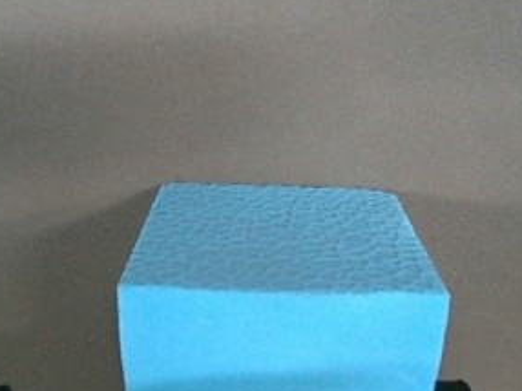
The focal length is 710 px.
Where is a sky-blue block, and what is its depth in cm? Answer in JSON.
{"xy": [285, 309], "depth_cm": 12.2}
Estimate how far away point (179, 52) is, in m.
0.169
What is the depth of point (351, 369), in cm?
12.5
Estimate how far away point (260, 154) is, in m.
0.176
